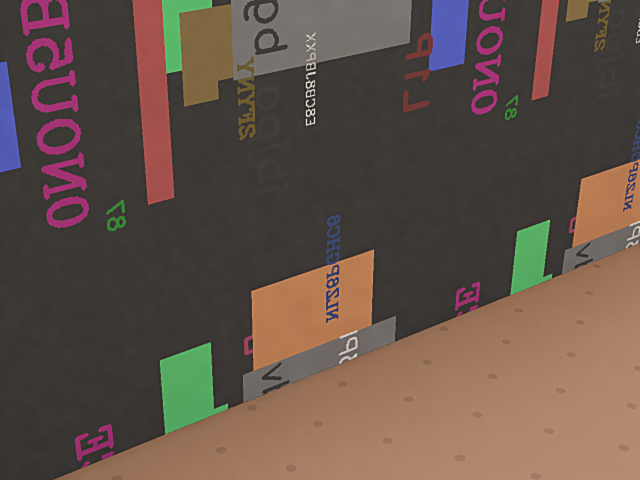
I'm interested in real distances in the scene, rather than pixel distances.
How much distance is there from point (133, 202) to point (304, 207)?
0.05 metres

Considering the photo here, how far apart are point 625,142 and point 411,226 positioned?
93 millimetres

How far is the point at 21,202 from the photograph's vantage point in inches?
8.83

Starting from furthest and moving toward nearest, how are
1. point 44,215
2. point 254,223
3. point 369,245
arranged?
point 369,245 → point 254,223 → point 44,215

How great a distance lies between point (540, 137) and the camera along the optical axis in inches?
12.54

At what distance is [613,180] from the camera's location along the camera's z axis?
0.35 metres

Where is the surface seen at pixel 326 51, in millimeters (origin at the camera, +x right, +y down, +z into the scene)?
(2, -47, 257)

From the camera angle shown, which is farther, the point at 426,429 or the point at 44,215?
the point at 426,429

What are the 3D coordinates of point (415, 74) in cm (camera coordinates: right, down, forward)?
(2.6, -4.4, 27.8)

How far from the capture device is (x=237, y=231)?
26.3 cm

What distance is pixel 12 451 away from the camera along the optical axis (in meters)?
0.25

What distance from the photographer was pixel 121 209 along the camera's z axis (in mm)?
240

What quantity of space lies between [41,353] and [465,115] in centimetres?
13.4

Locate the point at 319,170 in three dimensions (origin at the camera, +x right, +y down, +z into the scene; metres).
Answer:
(0.000, -0.018, 0.271)

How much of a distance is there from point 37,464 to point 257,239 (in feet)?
0.26

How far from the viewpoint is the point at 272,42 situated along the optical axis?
247mm

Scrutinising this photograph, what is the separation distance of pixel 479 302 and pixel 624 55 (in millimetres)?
90

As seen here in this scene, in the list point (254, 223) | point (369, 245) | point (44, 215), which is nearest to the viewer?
point (44, 215)

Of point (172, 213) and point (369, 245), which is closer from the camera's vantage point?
point (172, 213)

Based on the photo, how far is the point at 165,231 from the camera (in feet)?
0.82

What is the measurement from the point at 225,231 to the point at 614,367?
126mm

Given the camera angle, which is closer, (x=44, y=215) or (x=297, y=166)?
(x=44, y=215)

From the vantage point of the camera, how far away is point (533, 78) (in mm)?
306
